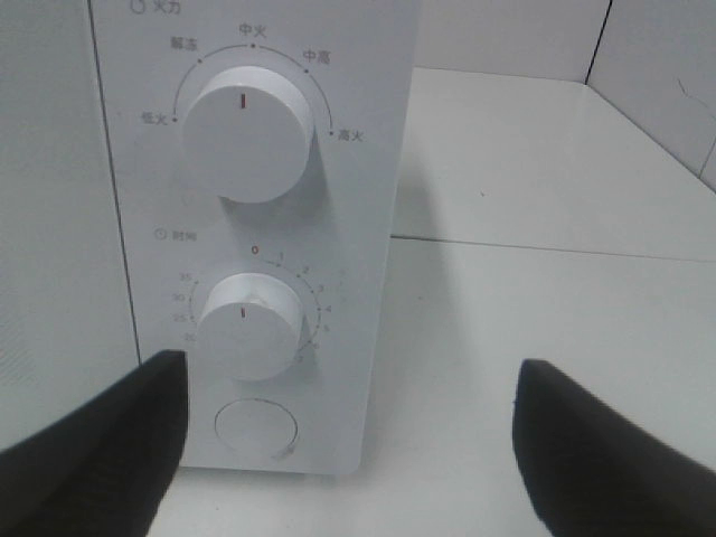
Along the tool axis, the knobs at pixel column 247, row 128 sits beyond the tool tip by 6.0 cm.
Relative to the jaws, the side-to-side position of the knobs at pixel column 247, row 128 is 3.0 cm left.
